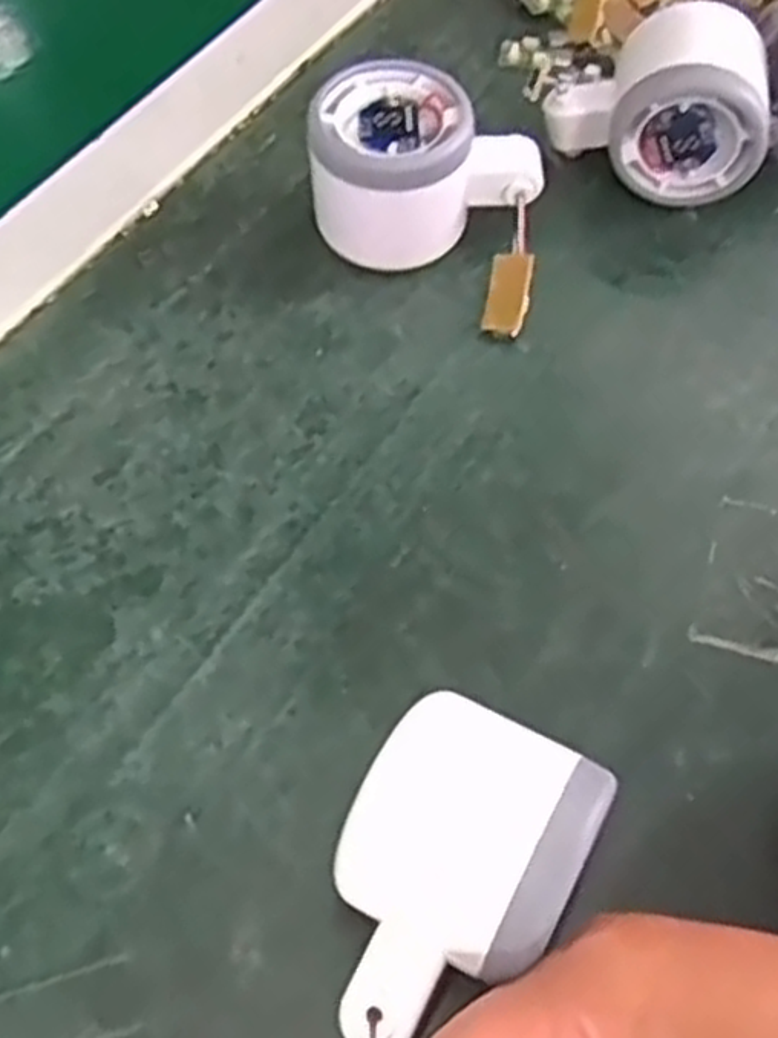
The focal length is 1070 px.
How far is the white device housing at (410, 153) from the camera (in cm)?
40.0
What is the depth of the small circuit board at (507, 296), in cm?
39.7
